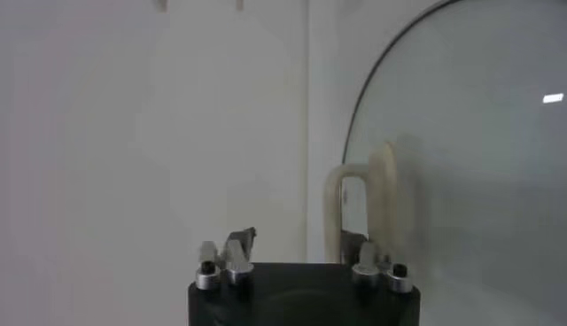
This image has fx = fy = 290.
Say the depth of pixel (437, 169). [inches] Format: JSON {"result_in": 7.8}
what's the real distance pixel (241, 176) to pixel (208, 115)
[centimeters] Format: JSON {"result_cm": 12.0}
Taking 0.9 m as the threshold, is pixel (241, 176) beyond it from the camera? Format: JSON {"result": false}
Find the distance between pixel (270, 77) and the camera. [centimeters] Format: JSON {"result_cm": 51.3}
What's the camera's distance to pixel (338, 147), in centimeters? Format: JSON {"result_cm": 37.3}
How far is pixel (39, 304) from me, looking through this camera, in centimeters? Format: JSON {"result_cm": 47.3}
